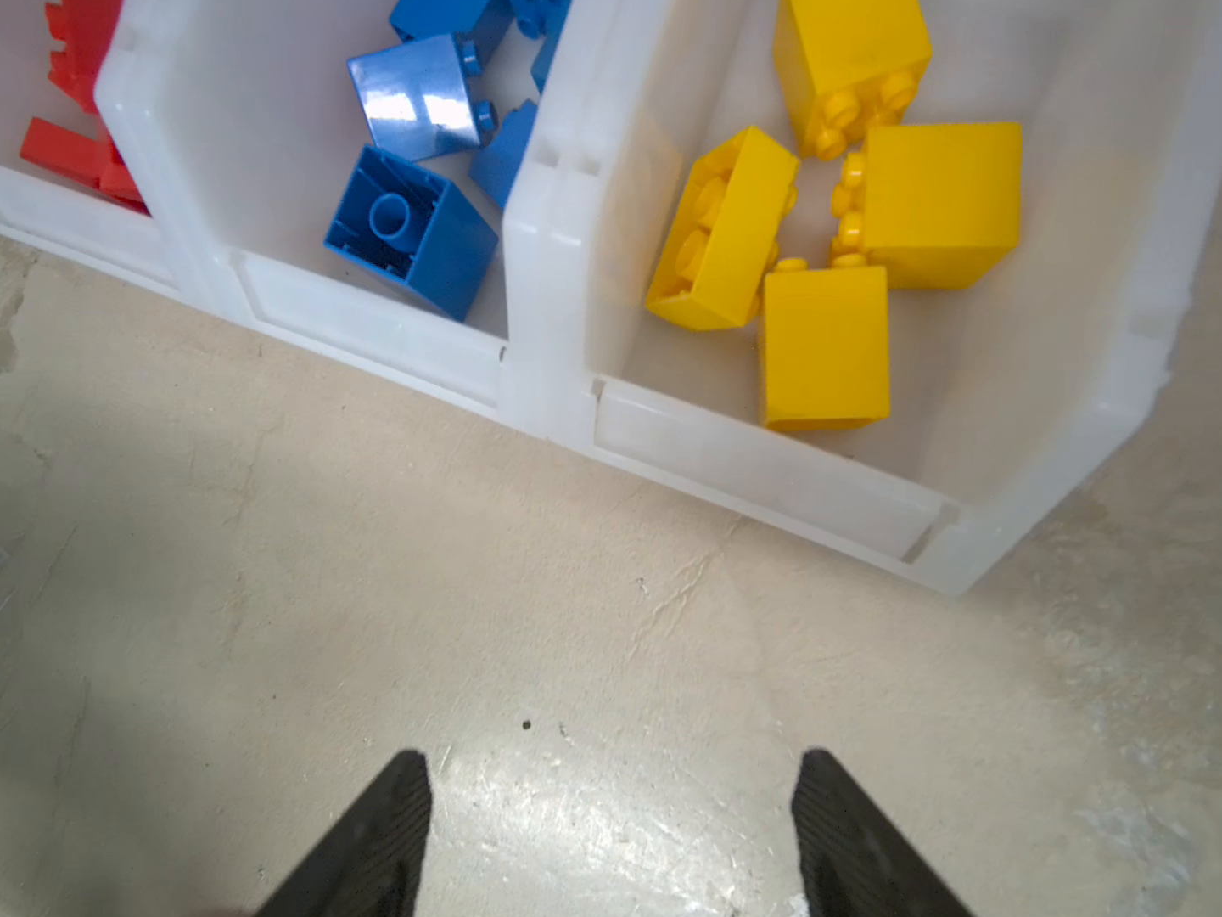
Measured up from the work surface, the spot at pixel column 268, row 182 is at 4 centimeters.
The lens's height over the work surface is 20 centimeters.
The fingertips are 10 centimeters off the work surface.
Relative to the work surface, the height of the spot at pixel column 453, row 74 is 3 centimeters.
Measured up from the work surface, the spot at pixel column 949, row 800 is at 0 centimeters.
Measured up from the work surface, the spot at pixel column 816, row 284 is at 4 centimeters.
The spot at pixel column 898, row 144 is 4 centimeters above the work surface.
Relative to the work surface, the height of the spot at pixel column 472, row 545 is 0 centimeters.
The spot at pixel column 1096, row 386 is 8 centimeters above the work surface.
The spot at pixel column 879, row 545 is 4 centimeters above the work surface.
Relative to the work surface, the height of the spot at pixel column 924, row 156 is 4 centimeters.
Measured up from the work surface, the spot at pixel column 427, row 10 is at 2 centimeters.
